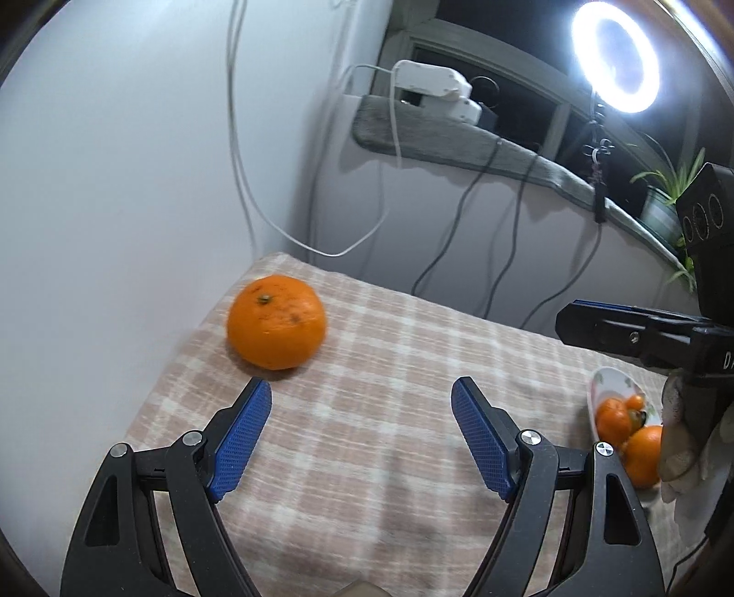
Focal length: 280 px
the point at column 300, row 511 camera distance - 123 mm
the point at column 378, row 284 / the point at column 300, row 511 distance - 417 mm
the point at column 407, row 143 camera depth - 344 mm
camera range to the point at column 161, row 377 - 161 mm
depth reading for the point at column 183, row 454 - 61 mm
the point at column 378, row 284 behind the point at column 369, row 369 (depth) - 292 mm
